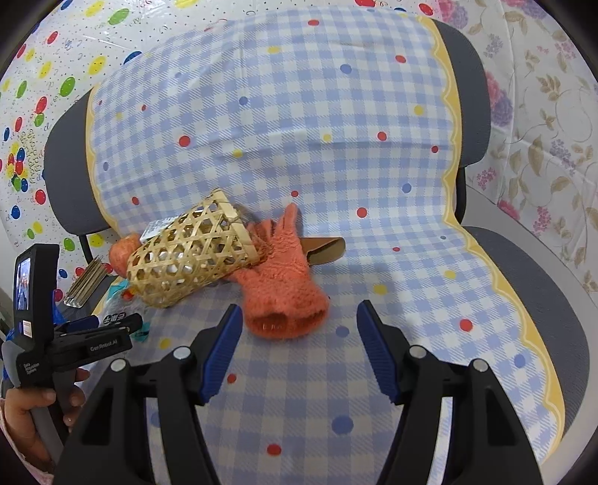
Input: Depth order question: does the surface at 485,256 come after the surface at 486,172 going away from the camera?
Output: no
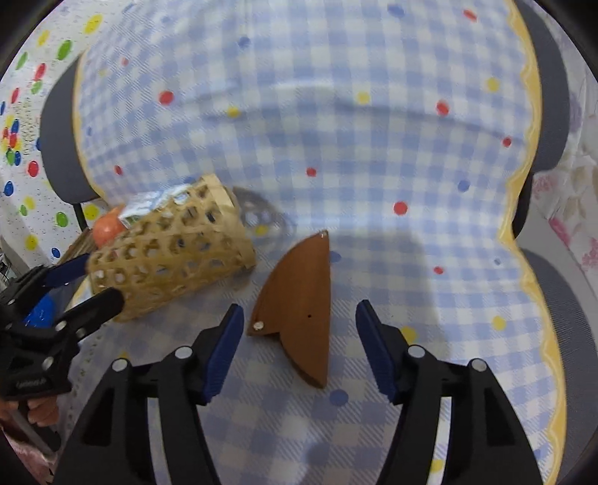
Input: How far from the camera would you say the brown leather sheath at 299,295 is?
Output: 15.7cm
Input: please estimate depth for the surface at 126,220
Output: 21.5cm
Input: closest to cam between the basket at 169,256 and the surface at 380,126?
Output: the basket at 169,256
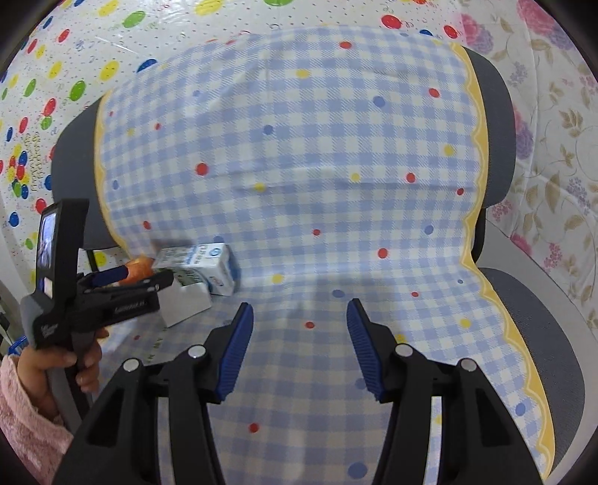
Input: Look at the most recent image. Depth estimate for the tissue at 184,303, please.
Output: 25.6cm
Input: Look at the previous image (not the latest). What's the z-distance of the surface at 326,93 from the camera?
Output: 15.2cm
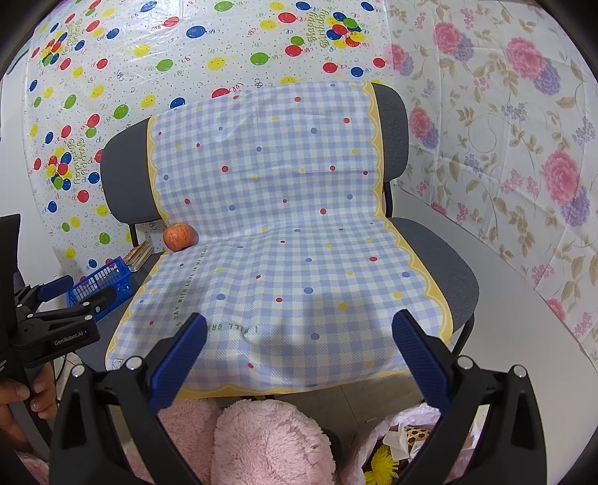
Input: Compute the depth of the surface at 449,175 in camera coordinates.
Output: 55.6cm
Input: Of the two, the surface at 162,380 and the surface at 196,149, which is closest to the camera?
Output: the surface at 162,380
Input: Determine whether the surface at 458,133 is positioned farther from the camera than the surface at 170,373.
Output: yes
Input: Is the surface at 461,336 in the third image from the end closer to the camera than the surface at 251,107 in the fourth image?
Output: yes
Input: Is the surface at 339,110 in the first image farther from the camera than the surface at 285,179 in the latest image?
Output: no
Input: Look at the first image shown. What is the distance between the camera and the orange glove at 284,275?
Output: 21.8cm
